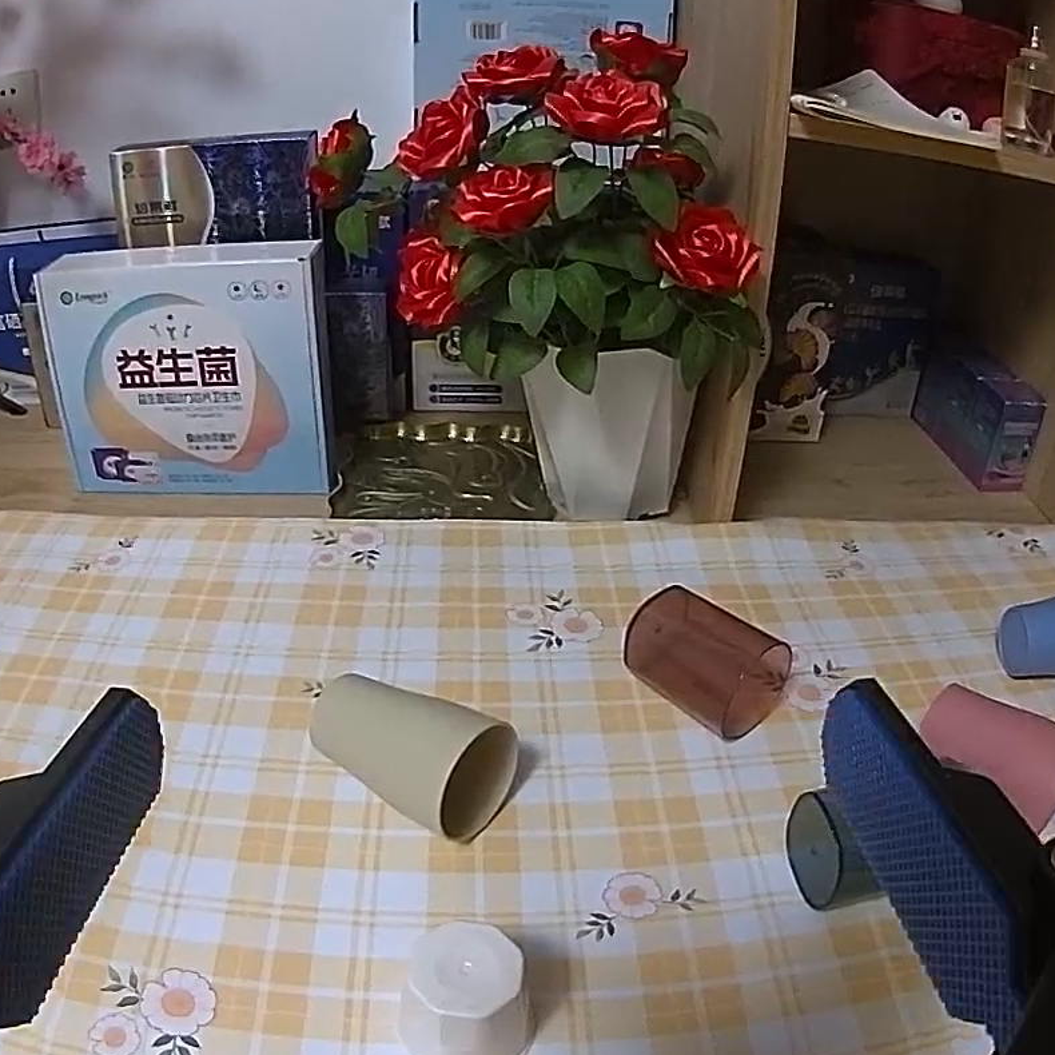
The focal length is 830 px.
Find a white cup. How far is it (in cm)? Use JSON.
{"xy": [460, 1010], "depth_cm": 26.7}
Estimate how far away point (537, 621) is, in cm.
59.2
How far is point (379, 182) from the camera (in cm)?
68.0
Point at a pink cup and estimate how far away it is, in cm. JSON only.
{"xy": [1030, 756], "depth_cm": 37.6}
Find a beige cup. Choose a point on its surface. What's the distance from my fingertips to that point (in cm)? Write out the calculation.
Where the fingertips would meet: pixel (485, 667), depth ≈ 13.1 cm
Beige cup: pixel (429, 756), depth ≈ 39.5 cm
Ahead = object depth - fingertip depth = 39.5 - 13.1 = 26.4 cm
Right of the fingertips ≈ -2.9 cm
Down from the fingertips ≈ 11.8 cm
Straight-line distance = √(ahead² + right² + down²) = √(26.4² + (-2.9)² + 11.8²) = 29.1 cm
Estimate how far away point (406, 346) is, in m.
0.905
